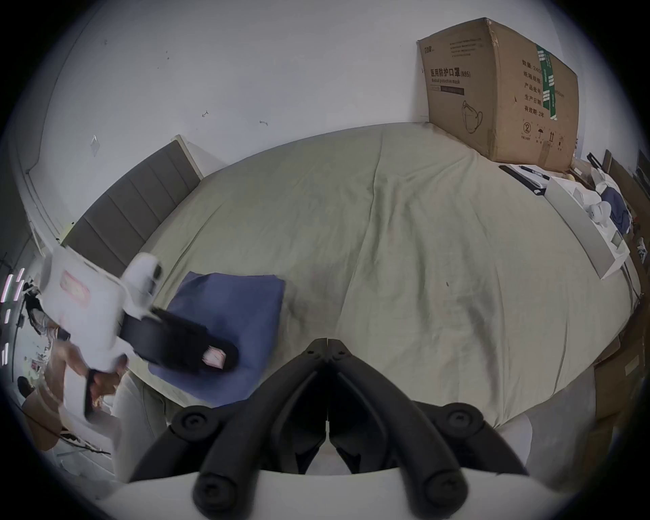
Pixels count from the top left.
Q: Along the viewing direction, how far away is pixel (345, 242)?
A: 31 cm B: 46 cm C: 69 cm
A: A
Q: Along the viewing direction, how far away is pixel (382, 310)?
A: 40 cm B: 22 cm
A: B
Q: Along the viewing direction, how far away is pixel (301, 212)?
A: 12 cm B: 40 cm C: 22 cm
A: B
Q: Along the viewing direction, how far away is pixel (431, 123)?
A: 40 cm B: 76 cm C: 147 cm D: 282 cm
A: B
